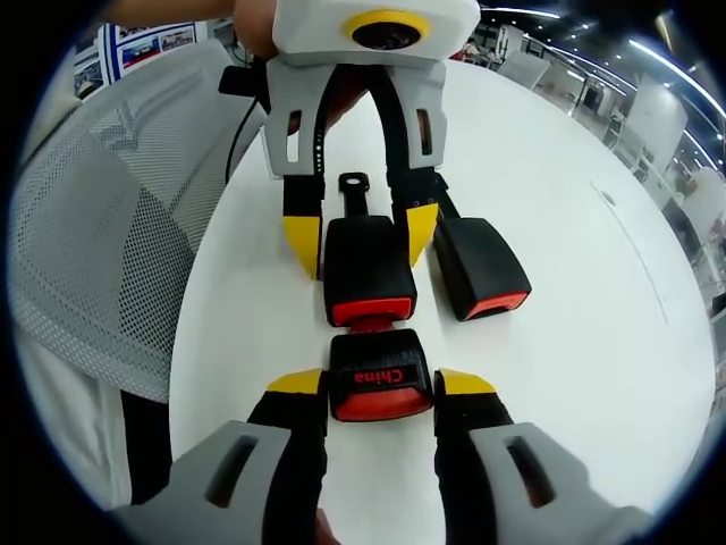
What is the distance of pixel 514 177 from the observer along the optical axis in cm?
25.6

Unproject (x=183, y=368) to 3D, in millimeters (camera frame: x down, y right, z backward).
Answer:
(66, -126, -117)

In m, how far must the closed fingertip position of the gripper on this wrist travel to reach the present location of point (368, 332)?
0.030

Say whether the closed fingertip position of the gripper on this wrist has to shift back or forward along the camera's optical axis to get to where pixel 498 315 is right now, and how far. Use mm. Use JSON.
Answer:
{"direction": "forward", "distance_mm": 29}

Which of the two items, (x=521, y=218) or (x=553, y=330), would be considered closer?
(x=553, y=330)

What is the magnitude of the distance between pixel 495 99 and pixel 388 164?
0.571 meters

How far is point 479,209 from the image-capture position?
0.700ft

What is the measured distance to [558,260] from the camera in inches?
7.47

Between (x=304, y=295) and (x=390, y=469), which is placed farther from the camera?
(x=304, y=295)

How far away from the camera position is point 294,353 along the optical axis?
0.133m

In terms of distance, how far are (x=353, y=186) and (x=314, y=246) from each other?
0.092m

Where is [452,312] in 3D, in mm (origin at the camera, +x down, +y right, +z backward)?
(28, 55, -154)

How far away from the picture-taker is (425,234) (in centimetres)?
14.9

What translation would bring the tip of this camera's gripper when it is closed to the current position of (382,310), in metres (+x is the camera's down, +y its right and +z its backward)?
(-0.041, 0.003, -0.004)

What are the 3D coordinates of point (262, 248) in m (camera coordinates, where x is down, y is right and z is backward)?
(-0.018, -0.084, -0.176)

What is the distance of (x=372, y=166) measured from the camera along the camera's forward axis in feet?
0.790

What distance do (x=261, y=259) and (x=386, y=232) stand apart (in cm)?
9.6

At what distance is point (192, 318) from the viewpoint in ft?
0.451

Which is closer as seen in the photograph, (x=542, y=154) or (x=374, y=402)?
(x=374, y=402)

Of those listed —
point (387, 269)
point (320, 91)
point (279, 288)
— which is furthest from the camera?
point (279, 288)

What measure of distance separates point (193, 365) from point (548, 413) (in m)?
0.246

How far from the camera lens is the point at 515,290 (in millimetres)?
130

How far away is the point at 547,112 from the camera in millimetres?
467

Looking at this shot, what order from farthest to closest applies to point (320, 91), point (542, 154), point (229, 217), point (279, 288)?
point (542, 154), point (229, 217), point (279, 288), point (320, 91)

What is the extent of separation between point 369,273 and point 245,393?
4.09 inches

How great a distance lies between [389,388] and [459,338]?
0.212 ft

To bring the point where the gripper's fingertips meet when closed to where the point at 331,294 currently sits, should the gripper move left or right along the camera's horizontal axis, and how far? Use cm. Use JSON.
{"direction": "left", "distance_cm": 2.4}
